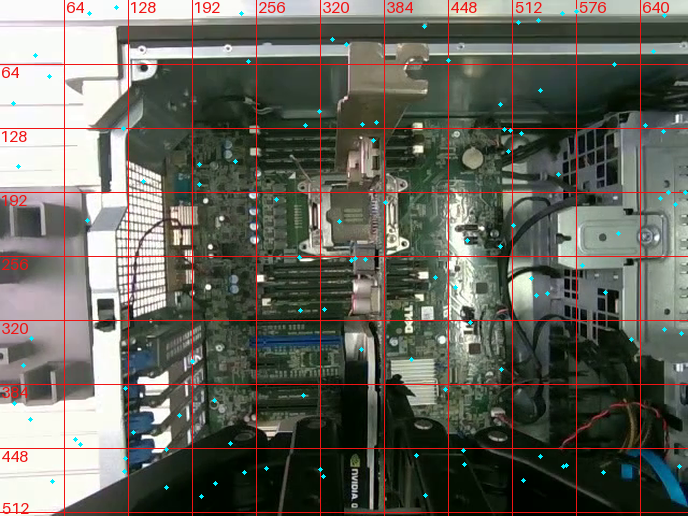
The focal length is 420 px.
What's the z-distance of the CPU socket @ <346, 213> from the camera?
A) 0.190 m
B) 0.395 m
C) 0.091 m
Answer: B) 0.395 m
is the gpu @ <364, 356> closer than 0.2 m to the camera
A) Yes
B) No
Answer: A) Yes
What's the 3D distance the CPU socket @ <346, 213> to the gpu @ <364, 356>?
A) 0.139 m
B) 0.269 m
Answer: B) 0.269 m
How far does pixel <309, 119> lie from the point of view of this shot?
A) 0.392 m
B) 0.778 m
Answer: A) 0.392 m
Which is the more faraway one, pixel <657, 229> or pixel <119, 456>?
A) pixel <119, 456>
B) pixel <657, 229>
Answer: B) pixel <657, 229>
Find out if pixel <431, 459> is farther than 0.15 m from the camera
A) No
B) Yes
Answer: A) No
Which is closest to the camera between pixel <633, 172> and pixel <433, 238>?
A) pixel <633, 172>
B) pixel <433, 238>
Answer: A) pixel <633, 172>
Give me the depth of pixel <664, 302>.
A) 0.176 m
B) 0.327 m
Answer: B) 0.327 m
